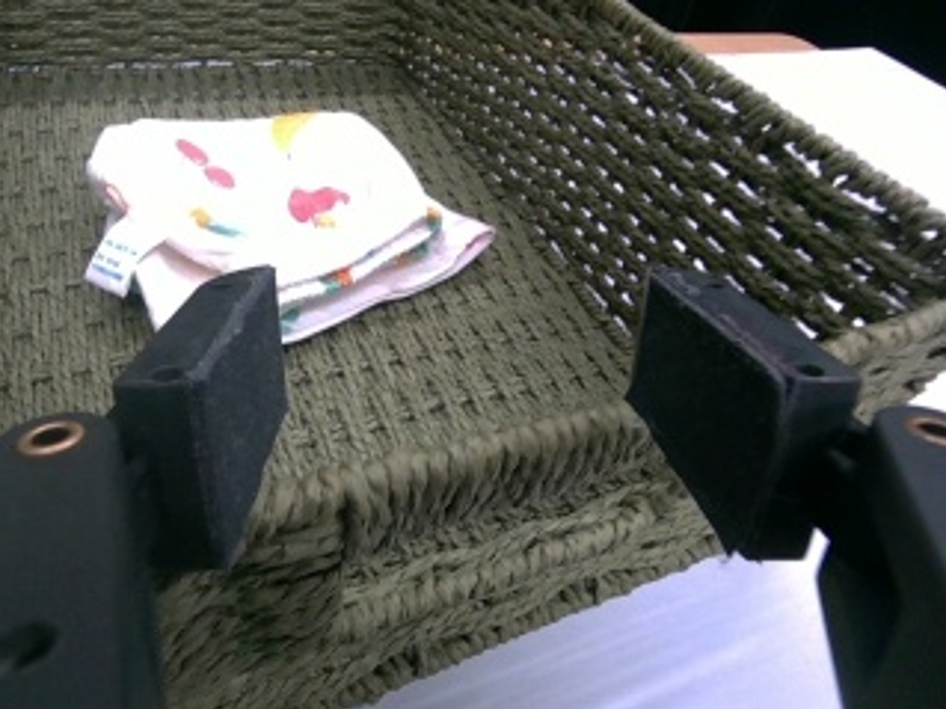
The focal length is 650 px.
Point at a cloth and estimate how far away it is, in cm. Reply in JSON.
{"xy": [289, 194], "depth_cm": 29.9}
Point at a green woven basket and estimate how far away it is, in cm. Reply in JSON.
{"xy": [473, 505], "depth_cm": 10.2}
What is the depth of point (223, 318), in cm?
8.7
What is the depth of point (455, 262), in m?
0.284
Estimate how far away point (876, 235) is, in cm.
17.8
